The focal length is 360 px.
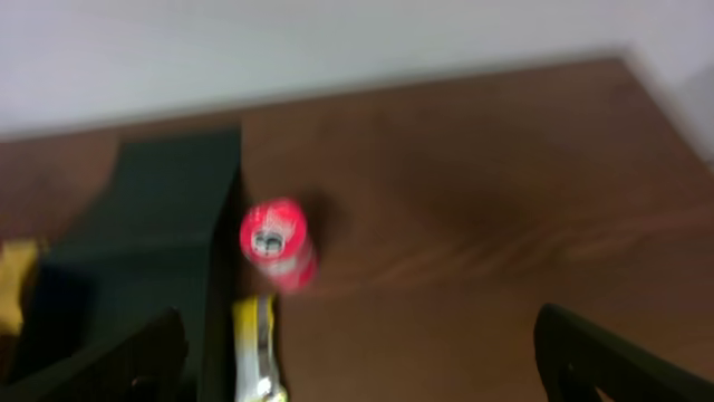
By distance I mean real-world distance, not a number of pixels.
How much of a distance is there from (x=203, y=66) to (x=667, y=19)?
0.753 m

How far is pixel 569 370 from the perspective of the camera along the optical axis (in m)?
0.081

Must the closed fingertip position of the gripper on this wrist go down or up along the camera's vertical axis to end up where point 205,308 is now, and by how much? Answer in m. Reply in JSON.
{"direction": "down", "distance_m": 0.076}

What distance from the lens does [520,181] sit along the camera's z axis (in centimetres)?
50.5

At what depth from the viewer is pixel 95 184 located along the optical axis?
0.541 meters

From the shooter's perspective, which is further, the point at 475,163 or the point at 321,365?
the point at 475,163

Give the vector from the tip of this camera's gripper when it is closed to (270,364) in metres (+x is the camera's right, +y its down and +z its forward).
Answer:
(-0.090, 0.145, 0.297)

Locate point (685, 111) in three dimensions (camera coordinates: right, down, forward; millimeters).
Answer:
(647, -172, 699)

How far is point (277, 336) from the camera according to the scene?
0.425m

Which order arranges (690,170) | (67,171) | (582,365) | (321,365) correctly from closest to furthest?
(582,365), (321,365), (690,170), (67,171)

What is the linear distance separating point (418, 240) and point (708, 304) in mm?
339

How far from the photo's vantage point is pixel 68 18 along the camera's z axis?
0.478 meters

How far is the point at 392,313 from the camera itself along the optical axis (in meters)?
0.431

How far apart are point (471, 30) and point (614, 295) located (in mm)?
423

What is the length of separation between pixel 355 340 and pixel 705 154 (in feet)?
1.819

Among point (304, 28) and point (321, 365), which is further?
point (304, 28)

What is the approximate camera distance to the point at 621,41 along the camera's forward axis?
0.612 meters

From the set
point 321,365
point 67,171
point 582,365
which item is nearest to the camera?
point 582,365

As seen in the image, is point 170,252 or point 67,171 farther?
point 67,171

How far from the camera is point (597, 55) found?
0.614 m

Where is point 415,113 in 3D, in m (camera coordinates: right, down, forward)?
(0.098, -0.136, 0.574)

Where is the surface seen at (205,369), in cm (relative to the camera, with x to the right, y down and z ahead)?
(-14.2, 16.3, 34.5)

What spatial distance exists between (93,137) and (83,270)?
0.845ft

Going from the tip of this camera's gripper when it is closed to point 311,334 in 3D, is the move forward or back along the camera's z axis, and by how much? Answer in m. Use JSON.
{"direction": "forward", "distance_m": 0.330}

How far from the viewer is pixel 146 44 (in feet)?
1.710

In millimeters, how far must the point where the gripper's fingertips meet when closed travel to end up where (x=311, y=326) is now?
357

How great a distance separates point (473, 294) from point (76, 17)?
628mm
